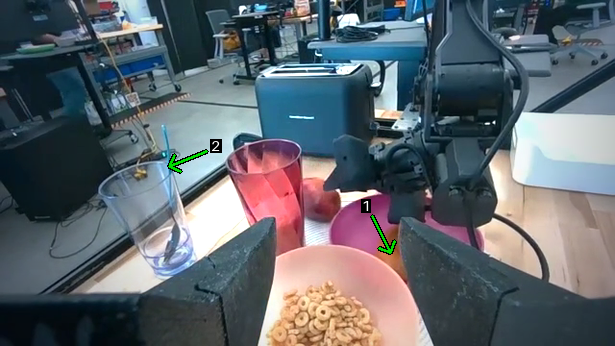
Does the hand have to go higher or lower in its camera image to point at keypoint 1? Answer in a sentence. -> Go down to aim at keypoint 1.
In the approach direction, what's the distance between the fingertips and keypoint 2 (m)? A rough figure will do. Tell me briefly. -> Keypoint 2: 0.28m.
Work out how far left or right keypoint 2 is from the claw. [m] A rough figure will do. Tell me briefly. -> Just about 0.19m to the left.
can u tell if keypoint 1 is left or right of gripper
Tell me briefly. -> Right, no doubt.
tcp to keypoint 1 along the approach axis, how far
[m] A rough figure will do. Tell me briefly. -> Estimated 0.25m.
